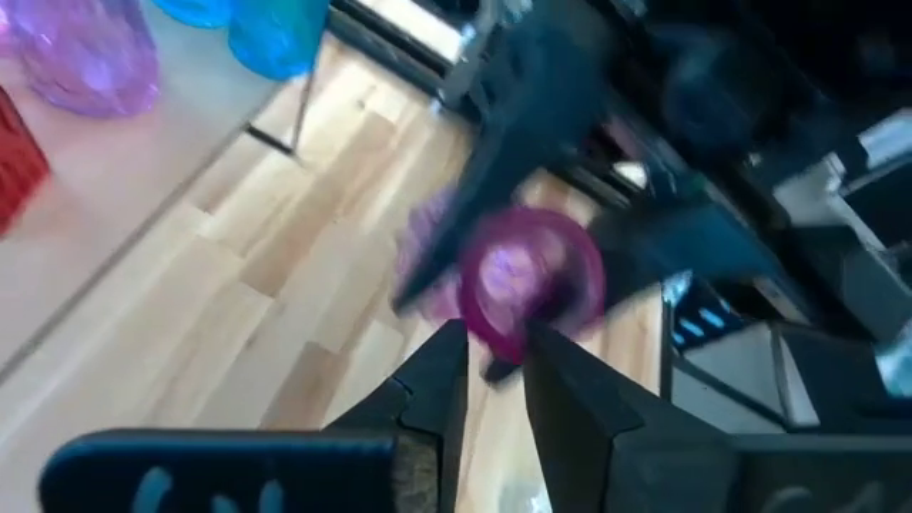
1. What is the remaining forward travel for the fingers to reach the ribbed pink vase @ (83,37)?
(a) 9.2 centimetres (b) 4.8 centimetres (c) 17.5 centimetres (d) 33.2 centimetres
c
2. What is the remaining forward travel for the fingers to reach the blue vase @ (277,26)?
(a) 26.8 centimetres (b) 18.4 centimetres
a
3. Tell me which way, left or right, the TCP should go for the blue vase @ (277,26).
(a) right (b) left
b
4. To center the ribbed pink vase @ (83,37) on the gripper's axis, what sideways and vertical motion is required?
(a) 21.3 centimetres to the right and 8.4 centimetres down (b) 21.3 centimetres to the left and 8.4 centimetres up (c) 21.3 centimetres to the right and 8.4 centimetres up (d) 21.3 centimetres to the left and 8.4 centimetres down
b
